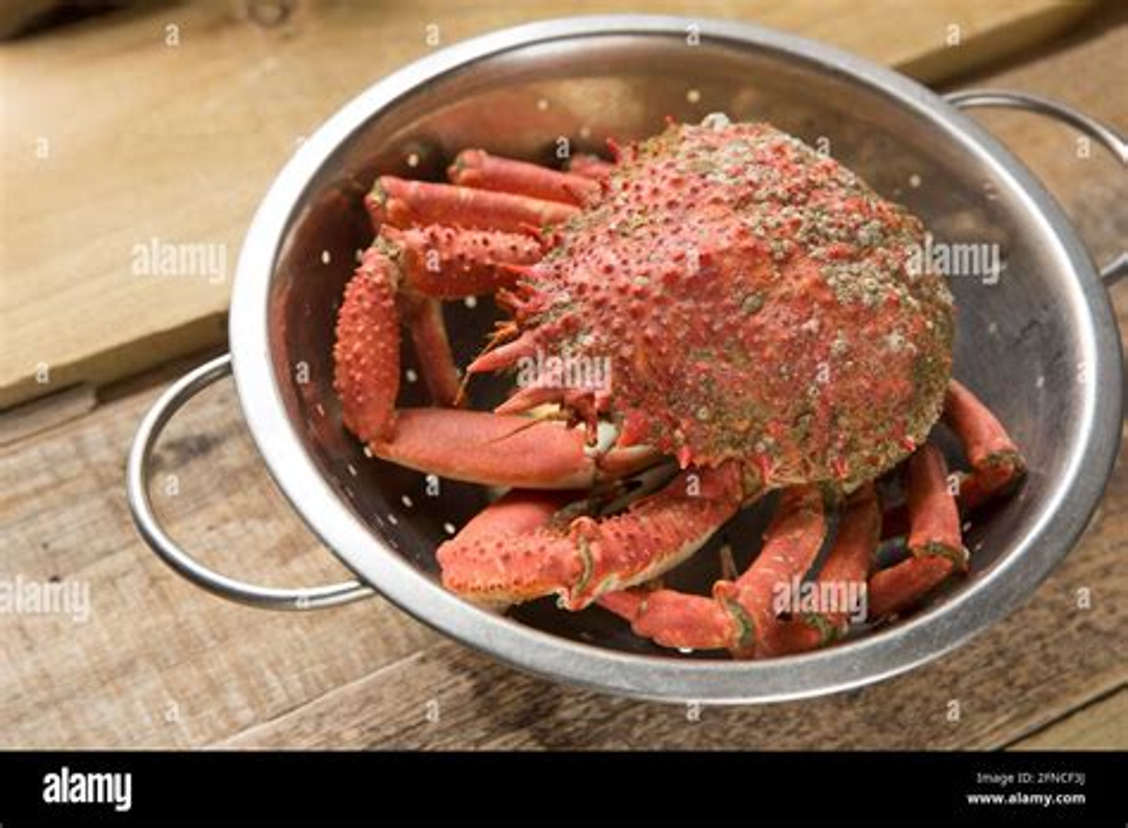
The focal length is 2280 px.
> Distance between the stainless steel colander at (x=629, y=96) and the colander handle at (x=172, y=548) please
25.3 cm
> Please work out how wide the crab leg at (x=593, y=546) is.
2.4 cm
> the depth at the stainless steel colander at (x=629, y=96)?
83.9 cm
> The spider crab at (x=698, y=374) width?
22.4 cm
> width of the spiny crab shell at (x=748, y=308)?
13.3 cm
> depth from camera for the colander handle at (x=172, y=548)
70.6 cm
